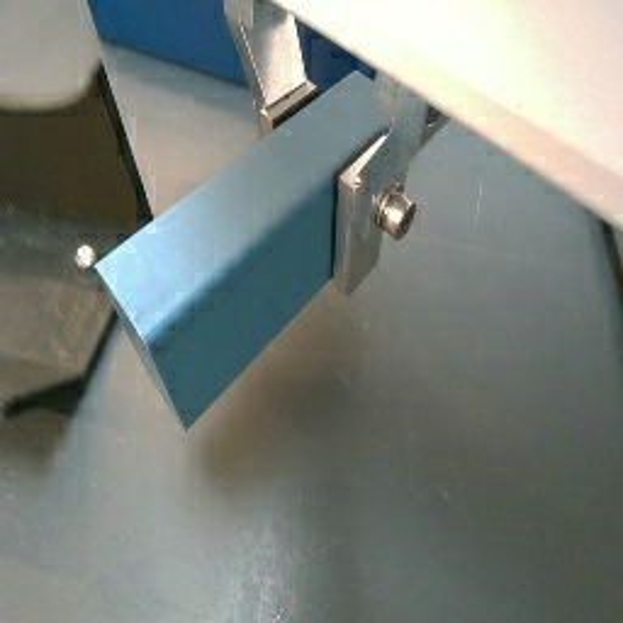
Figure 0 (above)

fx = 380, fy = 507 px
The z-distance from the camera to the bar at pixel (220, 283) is 93 millimetres.
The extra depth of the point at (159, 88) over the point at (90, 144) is 106 millimetres.
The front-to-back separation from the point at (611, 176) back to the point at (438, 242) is 163 millimetres.
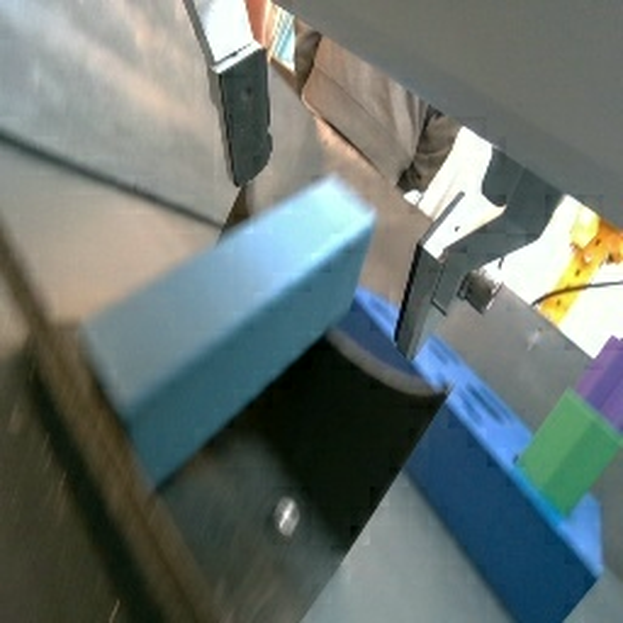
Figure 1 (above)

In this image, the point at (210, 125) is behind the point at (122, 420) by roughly 315 millimetres.
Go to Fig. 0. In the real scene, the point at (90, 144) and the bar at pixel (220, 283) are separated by 130 millimetres, point to point.
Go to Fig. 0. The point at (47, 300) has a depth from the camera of 188 millimetres.
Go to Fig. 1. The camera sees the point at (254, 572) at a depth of 123 millimetres.
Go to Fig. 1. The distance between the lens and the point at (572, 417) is 241 millimetres.
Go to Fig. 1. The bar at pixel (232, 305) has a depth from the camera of 108 millimetres.
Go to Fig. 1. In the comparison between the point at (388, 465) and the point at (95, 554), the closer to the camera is the point at (95, 554).
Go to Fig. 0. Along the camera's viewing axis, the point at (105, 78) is 162 millimetres out.
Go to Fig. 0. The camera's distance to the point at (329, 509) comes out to 150 millimetres.
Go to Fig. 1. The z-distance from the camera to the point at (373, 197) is 618 millimetres.
